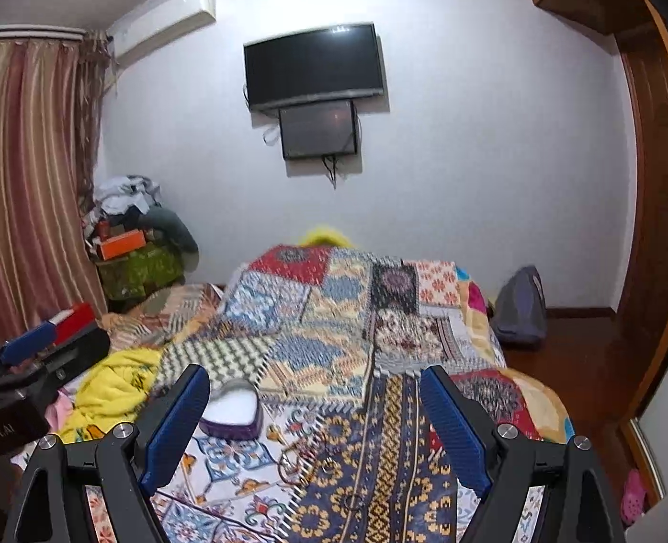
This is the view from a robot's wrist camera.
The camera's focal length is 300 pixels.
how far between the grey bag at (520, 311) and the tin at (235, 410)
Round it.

Roughly 1.5 m

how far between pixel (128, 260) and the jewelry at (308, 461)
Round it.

Roughly 1.6 m

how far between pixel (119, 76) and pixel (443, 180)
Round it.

Roughly 2.4 m

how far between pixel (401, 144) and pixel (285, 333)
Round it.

Roughly 1.2 m

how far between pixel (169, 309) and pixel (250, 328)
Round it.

Roughly 0.6 m

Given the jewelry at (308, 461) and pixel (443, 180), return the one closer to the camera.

The jewelry at (308, 461)

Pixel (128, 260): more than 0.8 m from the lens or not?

Yes

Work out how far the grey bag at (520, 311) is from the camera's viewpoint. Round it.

Roughly 1.3 m

